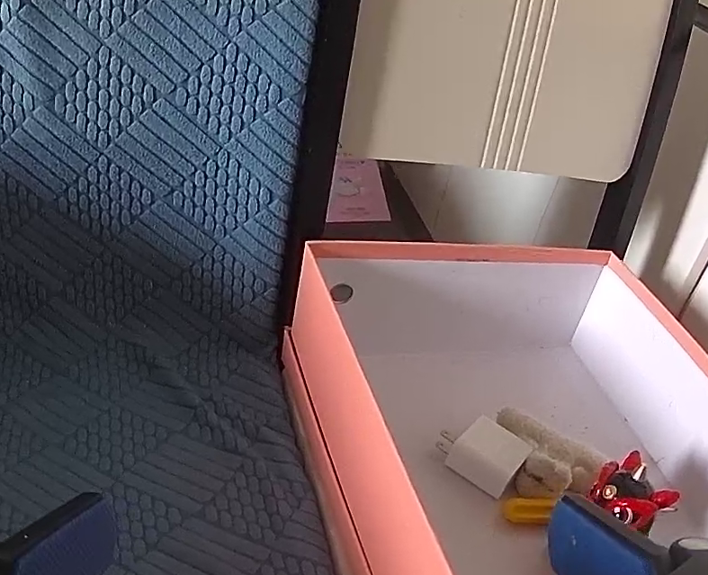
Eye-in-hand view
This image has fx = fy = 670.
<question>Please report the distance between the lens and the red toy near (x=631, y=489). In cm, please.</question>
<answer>39.5 cm</answer>
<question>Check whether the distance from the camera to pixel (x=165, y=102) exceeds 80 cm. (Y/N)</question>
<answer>N</answer>
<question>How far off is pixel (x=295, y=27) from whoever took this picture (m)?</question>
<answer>0.439 m</answer>
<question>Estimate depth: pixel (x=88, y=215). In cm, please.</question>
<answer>48.5 cm</answer>
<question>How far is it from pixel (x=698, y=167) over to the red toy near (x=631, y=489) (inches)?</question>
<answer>16.1 in</answer>
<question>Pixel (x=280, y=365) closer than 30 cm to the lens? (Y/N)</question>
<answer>N</answer>
